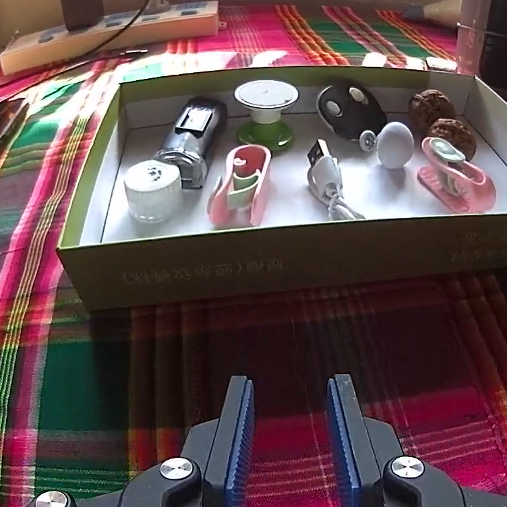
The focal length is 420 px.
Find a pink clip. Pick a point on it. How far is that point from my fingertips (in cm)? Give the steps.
Where the fingertips would meet: at (288, 390), depth ≈ 13.1 cm
Pink clip: at (242, 190), depth ≈ 18.1 cm
Ahead = object depth - fingertip depth = 18.1 - 13.1 = 5.0 cm
Right of the fingertips ≈ -2.1 cm
Down from the fingertips ≈ -7.5 cm
Straight-line distance = √(ahead² + right² + down²) = √(5.0² + (-2.1)² + (-7.5)²) = 9.3 cm
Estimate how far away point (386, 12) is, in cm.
47.6
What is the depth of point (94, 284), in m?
0.144
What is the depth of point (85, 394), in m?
0.135
